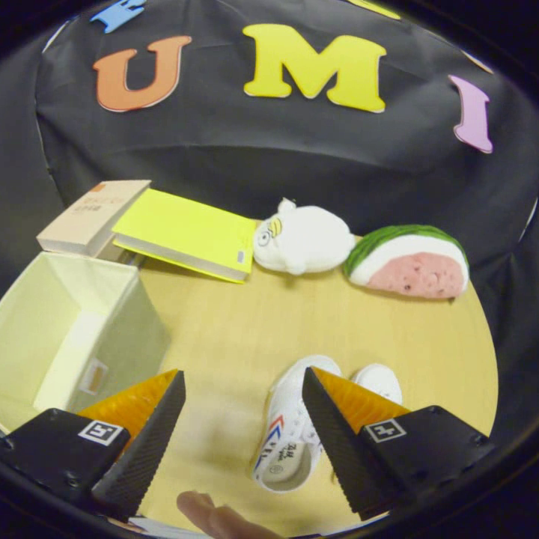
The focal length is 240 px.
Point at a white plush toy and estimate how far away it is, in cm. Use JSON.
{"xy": [301, 239], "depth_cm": 40.4}
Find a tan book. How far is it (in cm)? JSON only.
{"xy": [91, 217], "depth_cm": 41.4}
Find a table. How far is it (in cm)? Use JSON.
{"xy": [237, 329], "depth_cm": 37.1}
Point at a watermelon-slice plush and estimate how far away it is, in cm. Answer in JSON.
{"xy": [408, 262], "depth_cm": 36.0}
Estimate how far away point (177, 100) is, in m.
0.434
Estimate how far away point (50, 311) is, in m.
0.299
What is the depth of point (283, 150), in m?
0.522
